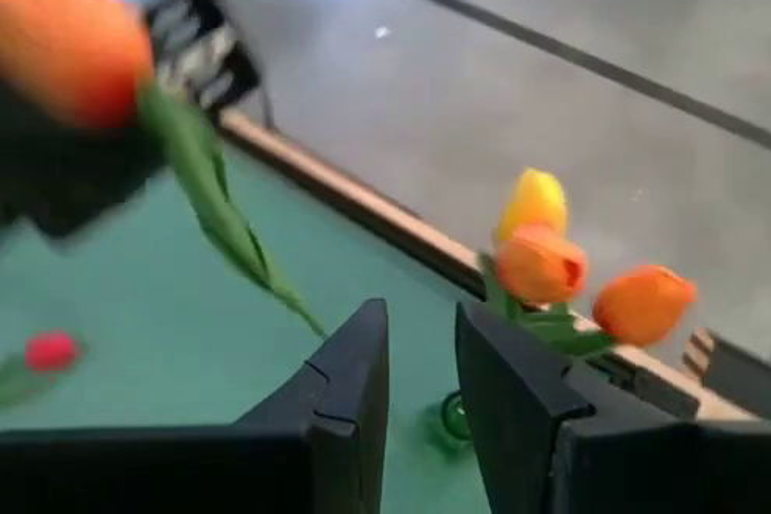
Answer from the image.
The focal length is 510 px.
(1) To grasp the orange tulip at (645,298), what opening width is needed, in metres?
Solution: approx. 0.033 metres
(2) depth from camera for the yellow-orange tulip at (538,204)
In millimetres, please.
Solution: approx. 232 millimetres
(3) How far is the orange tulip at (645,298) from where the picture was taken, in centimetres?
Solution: approx. 22.1 centimetres
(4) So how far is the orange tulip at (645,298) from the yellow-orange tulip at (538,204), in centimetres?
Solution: approx. 6.2 centimetres
